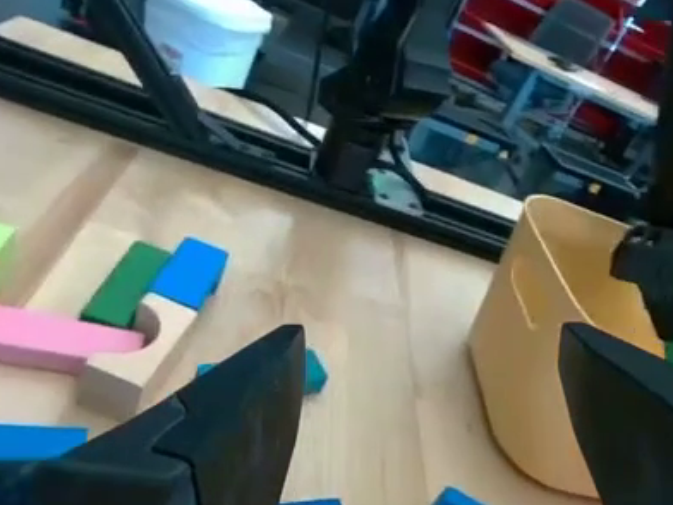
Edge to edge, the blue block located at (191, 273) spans 3.1 cm.
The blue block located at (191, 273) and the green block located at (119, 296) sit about 4.1 cm from each other.
